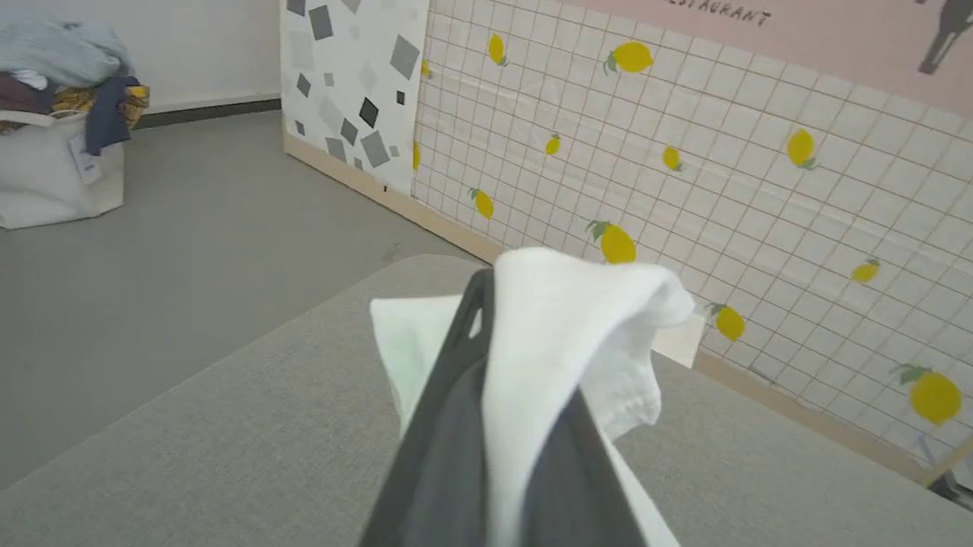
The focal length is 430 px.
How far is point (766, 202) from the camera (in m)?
0.73
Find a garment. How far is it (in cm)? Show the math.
Pixel: (106, 127)
Edge pixels: (105, 146), (116, 77)
Size in pixels = sqrt((116 - 105)**2 + (146 - 77)**2) = 70 px
Actual size ~ 15.6 cm
Distance from the camera = focal length * actual size / size in pixels = 430 * 15.6 / 70 = 95.8 cm
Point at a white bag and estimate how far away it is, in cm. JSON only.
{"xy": [28, 180], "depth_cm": 86.3}
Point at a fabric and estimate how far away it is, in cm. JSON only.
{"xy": [17, 41], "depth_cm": 77.1}
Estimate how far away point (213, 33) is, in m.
1.44
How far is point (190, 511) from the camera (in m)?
0.23
